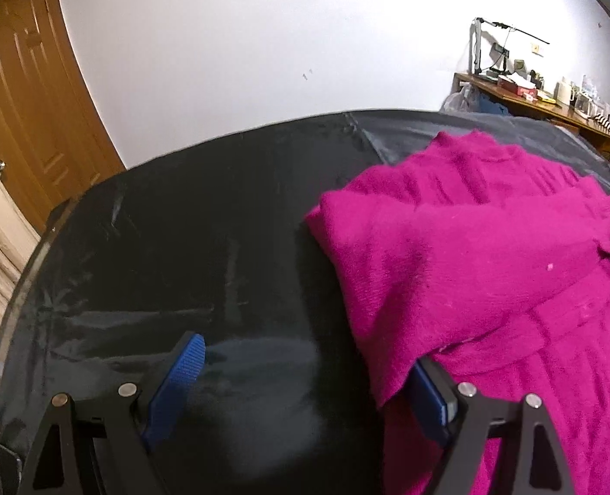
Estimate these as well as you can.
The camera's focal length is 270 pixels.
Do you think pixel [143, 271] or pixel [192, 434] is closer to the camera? pixel [192, 434]
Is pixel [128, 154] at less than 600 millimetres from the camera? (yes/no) No
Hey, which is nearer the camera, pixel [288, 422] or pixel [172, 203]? pixel [288, 422]
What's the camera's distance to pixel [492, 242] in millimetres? 113
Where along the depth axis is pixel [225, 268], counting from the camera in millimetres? 193
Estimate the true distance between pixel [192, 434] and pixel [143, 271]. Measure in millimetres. 150
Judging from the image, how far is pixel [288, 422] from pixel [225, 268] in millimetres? 120
